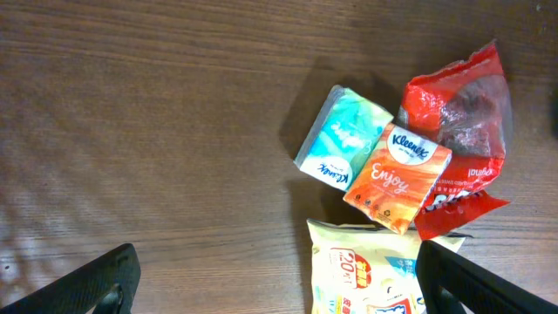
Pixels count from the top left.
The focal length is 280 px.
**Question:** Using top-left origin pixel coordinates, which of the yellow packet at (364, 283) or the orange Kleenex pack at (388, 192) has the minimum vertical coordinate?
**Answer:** the orange Kleenex pack

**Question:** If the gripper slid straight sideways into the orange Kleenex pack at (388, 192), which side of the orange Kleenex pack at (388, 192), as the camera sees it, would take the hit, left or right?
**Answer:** left

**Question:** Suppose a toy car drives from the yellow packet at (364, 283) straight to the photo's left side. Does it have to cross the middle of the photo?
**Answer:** yes

